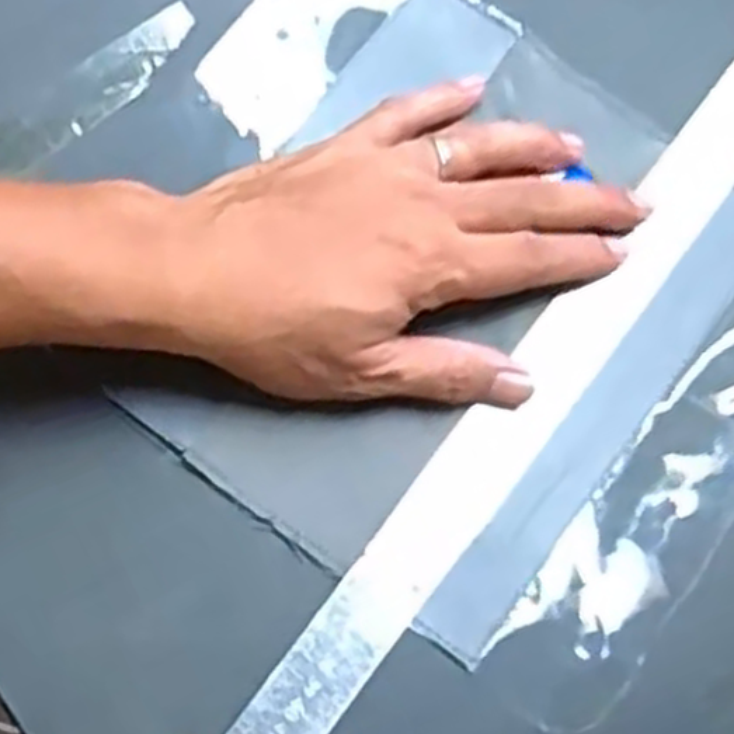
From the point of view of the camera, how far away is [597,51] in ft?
1.522

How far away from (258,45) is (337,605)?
0.225 meters

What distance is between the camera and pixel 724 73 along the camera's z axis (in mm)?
466

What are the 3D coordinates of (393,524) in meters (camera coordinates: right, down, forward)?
(0.009, 0.057, 0.386)

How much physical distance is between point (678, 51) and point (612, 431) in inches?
6.46

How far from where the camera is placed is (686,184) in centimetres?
44.4

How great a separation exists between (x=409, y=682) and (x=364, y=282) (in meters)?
0.140

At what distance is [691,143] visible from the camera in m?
0.452

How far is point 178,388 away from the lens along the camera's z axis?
0.396 metres

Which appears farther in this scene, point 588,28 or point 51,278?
point 588,28

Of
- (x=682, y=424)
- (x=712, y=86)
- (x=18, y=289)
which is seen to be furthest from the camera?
(x=712, y=86)

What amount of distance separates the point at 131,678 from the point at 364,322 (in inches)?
5.89

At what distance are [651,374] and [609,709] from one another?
0.126 meters

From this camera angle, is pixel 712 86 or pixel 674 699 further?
pixel 712 86

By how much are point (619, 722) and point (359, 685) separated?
9.1 centimetres

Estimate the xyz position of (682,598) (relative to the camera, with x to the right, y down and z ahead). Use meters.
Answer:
(0.113, 0.084, 0.391)

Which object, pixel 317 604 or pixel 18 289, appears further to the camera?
pixel 317 604

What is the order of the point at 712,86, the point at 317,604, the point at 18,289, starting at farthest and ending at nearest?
the point at 712,86, the point at 317,604, the point at 18,289

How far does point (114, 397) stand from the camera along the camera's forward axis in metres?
0.390

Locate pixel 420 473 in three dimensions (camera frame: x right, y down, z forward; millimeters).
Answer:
(19, 40, 393)

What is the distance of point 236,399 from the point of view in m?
0.398

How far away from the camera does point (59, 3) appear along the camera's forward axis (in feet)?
1.418

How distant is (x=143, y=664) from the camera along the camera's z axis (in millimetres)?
368
